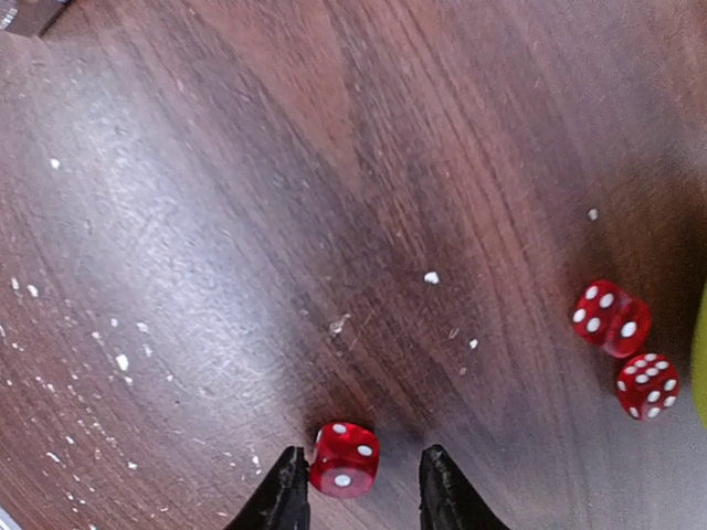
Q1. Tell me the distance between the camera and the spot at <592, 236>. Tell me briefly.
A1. Maybe 87mm.

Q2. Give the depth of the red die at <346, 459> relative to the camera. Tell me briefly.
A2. Depth: 85mm.

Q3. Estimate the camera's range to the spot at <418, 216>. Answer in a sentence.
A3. That's 86mm.

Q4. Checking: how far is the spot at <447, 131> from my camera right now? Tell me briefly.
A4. About 81mm.

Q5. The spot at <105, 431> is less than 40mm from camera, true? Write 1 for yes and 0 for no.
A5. 0

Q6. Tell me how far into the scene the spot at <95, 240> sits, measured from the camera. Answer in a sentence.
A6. It's 86mm away.

